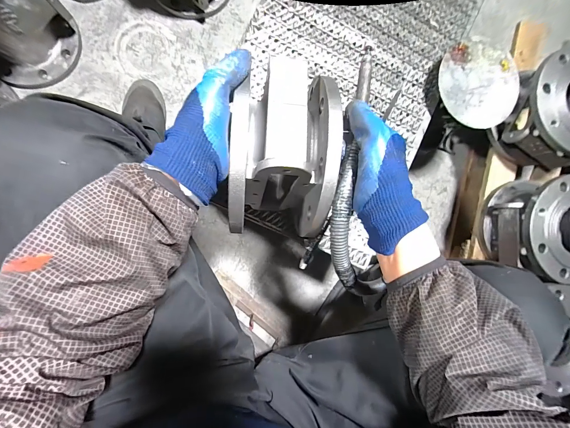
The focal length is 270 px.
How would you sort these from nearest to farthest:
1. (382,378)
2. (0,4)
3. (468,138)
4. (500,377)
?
(500,377) → (382,378) → (0,4) → (468,138)

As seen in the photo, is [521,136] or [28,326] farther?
[521,136]

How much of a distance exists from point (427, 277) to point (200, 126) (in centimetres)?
24.2

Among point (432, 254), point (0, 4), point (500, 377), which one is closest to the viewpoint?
point (500, 377)

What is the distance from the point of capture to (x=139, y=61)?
634mm

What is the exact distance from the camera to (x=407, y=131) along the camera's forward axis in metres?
0.519

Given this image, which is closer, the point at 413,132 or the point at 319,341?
the point at 319,341

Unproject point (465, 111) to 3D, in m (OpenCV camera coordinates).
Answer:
(0.330, -0.188, 0.486)

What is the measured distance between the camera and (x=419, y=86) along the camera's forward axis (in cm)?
52.4

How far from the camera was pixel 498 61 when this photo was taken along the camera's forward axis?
49.1 cm

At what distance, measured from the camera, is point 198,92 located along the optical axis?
0.756 feet

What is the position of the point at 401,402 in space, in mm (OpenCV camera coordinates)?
(124, 200, 283)

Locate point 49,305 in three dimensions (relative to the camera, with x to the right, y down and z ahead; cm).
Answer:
(-16.2, 6.3, 18.3)

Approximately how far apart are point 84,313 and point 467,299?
0.987ft

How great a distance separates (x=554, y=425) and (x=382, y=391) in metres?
0.151

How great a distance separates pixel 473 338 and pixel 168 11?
2.774 feet

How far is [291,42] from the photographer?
0.491 m

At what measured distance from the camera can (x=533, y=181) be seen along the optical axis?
0.634m

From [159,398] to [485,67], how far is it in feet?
2.324

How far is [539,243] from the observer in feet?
1.677

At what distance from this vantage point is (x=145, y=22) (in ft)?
2.086

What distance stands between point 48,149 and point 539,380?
1.408ft

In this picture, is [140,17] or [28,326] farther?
[140,17]
